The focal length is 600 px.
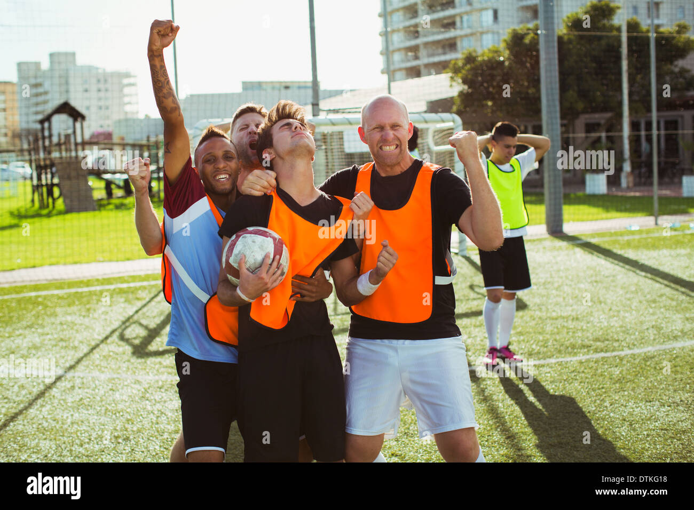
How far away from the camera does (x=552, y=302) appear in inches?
310

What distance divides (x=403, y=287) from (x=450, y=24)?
62.7m

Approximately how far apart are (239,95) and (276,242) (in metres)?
18.5

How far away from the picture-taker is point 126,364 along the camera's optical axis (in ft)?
20.3

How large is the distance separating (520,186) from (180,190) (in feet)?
12.9

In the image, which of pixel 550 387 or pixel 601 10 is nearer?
pixel 550 387

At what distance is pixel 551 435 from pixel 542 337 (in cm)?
248

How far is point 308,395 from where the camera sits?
102 inches

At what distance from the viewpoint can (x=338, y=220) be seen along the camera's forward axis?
2688 mm

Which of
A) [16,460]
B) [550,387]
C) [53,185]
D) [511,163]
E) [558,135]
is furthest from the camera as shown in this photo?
[53,185]

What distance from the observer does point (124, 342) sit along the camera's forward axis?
6996 millimetres

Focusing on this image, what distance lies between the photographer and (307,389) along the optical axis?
2.58 metres

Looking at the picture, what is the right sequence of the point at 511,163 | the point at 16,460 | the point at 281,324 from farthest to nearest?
the point at 511,163
the point at 16,460
the point at 281,324

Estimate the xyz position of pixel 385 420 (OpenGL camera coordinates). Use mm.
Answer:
(180, -769, -2803)

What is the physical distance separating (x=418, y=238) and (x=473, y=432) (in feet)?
3.04

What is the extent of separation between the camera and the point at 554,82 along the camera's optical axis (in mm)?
13859

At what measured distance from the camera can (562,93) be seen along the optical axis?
27016mm

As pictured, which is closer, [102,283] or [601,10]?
[102,283]

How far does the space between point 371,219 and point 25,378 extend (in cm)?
450

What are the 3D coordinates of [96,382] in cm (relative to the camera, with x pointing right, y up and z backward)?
(-233, -119, -562)

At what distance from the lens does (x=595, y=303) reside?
773 centimetres

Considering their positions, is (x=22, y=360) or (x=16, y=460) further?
(x=22, y=360)

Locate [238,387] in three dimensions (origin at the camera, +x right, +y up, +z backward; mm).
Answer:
(-455, -556, -2541)
